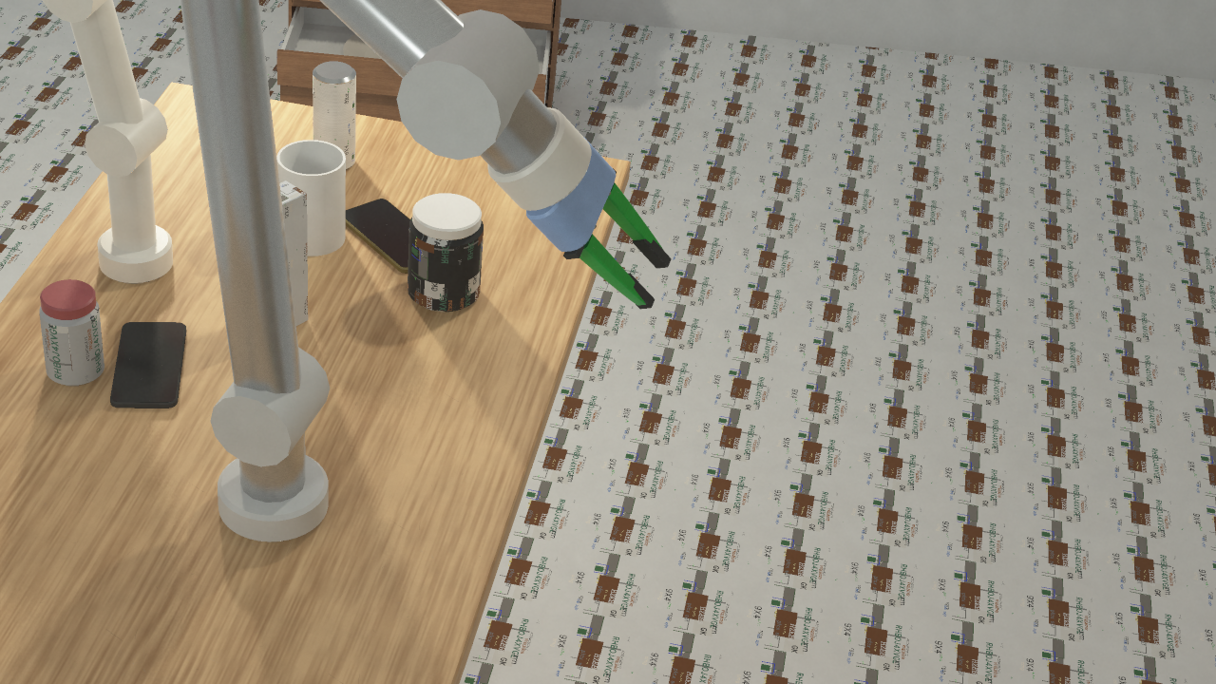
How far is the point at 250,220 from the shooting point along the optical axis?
164.9 centimetres

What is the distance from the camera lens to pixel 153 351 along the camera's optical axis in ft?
6.733

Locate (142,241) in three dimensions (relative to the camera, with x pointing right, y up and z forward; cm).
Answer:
(-53.0, 11.4, 214.6)

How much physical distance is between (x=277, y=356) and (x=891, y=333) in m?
2.231

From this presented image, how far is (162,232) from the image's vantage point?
218.6 centimetres

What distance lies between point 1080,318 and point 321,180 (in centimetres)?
216.2

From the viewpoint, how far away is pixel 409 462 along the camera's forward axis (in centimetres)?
195.6

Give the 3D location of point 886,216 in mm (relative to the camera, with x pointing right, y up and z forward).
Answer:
(612, 276, 4142)

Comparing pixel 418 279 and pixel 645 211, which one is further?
pixel 645 211

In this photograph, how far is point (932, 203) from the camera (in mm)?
4200

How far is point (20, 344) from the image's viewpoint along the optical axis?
6.740 feet

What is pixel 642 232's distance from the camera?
5.147 ft

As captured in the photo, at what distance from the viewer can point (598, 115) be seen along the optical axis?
14.372ft

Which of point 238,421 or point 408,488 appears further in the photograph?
point 408,488

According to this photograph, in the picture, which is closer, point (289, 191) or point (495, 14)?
point (495, 14)

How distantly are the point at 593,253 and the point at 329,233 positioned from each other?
30.58 inches

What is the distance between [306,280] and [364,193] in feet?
0.923
